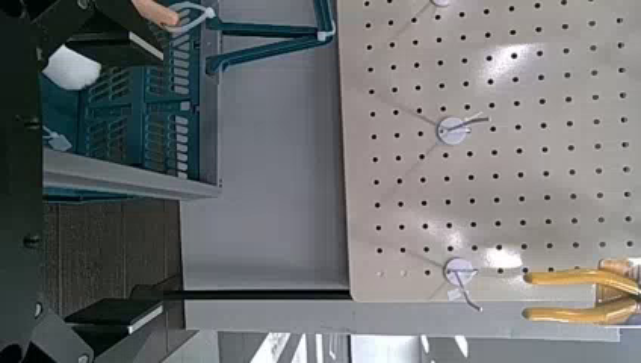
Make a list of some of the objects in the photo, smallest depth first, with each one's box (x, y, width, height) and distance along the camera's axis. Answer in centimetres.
white cloth: [42, 45, 59, 46], 29.4 cm
yellow handled pliers: [523, 269, 118, 56], 30.7 cm
white pegboard: [339, 0, 302, 301], 39.6 cm
white round hook: [444, 257, 32, 30], 40.1 cm
white round hook: [437, 116, 33, 29], 40.2 cm

